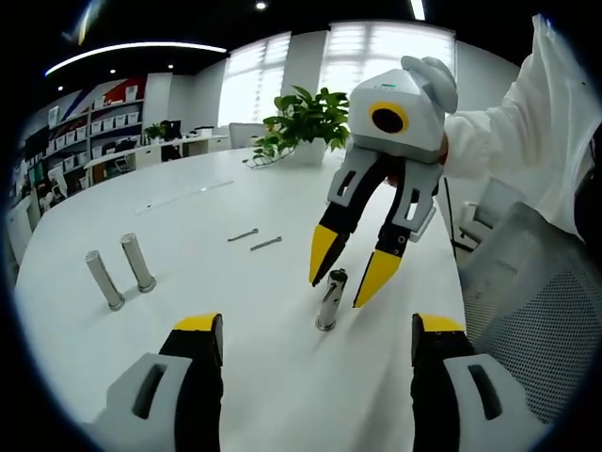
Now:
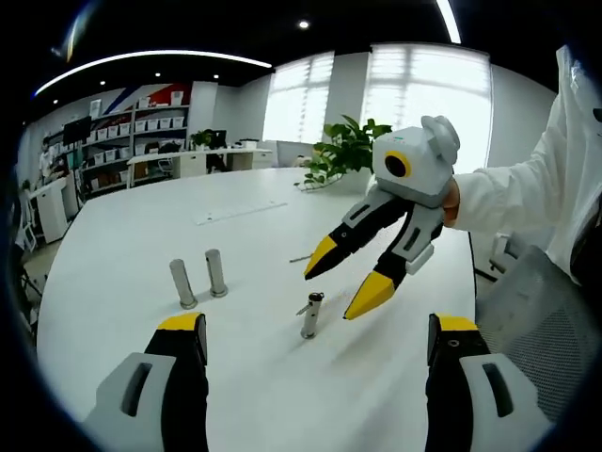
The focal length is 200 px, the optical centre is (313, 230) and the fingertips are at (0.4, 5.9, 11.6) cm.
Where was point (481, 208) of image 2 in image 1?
[468, 153]
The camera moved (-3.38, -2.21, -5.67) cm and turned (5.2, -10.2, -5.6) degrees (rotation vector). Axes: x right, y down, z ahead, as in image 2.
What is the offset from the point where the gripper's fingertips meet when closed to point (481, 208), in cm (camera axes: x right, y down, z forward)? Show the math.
Same point in image 1: (468, 153)
Lens distortion: too large to triangulate
Depth by eye ~ 17.4 cm
Right of the camera ~ 19.9 cm
Down from the camera ~ -2.6 cm
From the fingertips = (right, down, depth) - fingertips = (19.9, -2.6, 17.4) - (0.4, 5.9, 11.6) = (19.5, -8.5, 5.8) cm
Between the fingers? no
